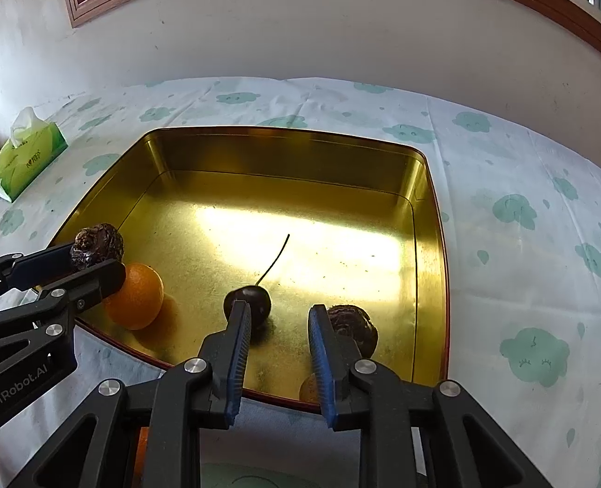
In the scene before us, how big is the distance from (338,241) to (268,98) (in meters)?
0.265

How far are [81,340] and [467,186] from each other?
348mm

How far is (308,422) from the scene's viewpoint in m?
0.126

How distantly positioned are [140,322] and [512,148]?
44.8 centimetres

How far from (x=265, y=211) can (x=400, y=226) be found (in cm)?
10.4

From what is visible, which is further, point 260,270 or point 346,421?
point 260,270

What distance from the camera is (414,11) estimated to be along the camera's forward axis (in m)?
0.349

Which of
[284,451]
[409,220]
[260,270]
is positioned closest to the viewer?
[284,451]

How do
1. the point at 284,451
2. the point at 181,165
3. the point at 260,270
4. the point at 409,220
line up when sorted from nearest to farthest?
the point at 284,451 → the point at 260,270 → the point at 409,220 → the point at 181,165

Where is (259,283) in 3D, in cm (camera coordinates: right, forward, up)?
(-2.6, 18.0, -2.5)

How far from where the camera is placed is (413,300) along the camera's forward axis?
6.69 inches

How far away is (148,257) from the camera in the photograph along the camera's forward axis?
19.2 cm

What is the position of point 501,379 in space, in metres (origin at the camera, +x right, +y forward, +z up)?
(0.126, 0.130, -0.083)

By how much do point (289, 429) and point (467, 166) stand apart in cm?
29.0

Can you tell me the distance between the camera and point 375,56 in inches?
17.27

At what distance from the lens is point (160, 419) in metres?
0.053

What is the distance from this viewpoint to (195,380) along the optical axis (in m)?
0.069

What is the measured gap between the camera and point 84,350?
0.142 meters

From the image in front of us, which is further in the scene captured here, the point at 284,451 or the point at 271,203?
the point at 271,203

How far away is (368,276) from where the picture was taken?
0.182 m

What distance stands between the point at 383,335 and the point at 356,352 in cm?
7.6

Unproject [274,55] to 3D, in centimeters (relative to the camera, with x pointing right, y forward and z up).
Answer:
(-4.5, 48.9, 38.3)

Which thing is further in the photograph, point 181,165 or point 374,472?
point 181,165
